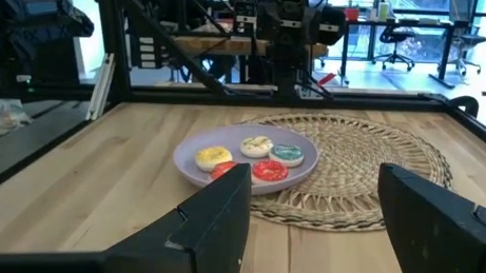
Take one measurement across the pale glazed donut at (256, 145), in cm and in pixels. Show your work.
Real size ≈ 4.6 cm
Opposite edges: (240, 147), (272, 147)
Apparent size = 272 − 240 = 32 px
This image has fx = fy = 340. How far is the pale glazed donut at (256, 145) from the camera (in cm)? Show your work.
Distance = focal length × real size / apparent size = 340 × 4.6 / 32 = 48.9 cm
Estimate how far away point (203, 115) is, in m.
0.693
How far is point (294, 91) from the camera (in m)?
0.769
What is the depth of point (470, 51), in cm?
424.5
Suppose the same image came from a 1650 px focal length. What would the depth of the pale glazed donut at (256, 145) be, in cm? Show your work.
Distance = focal length × real size / apparent size = 1650 × 4.6 / 32 = 237.2 cm
